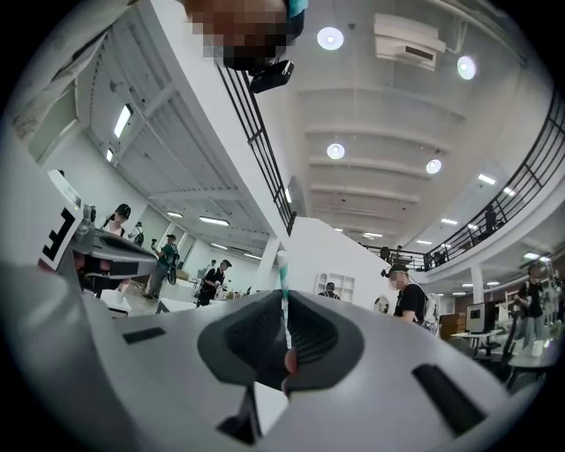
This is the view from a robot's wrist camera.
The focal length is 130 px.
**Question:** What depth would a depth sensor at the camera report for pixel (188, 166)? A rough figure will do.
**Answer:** 2.3 m.

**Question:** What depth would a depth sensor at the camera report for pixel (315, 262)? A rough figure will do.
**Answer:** 3.9 m.

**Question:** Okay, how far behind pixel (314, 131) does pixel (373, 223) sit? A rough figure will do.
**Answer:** 3.4 m.

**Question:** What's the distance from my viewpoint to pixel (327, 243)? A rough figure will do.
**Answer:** 4.1 m.

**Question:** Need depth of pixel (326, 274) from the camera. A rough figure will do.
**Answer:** 3.6 m.

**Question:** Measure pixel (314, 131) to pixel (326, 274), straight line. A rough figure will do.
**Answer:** 5.0 m.

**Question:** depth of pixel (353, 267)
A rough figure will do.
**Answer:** 3.6 m.

